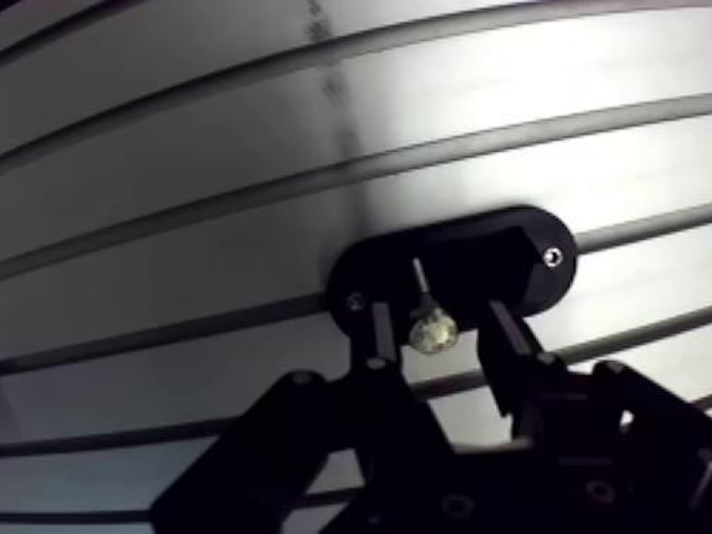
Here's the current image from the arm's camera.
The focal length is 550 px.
> What's the camera depth reading for the spot at pixel x=61, y=43? A rough figure will do. Tell me briefly.
It's 20 centimeters away.
> What's the camera depth reading for the spot at pixel x=152, y=327? A rough figure will do. Tell me briefly.
It's 23 centimeters away.
> What's the camera depth reading for the spot at pixel x=44, y=186? A rough figure will do. Tell me briefly.
It's 22 centimeters away.
